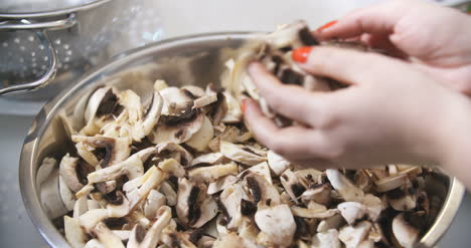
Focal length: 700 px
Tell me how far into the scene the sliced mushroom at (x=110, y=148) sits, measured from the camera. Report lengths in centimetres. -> ~50.0 centimetres
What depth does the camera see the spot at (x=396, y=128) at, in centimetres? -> ~35.5 centimetres
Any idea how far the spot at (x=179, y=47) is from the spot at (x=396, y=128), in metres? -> ~0.256 metres
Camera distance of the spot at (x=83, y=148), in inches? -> ~19.8 inches
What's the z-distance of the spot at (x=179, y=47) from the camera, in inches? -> ~22.3 inches
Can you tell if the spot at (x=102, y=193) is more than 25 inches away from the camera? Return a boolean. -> false
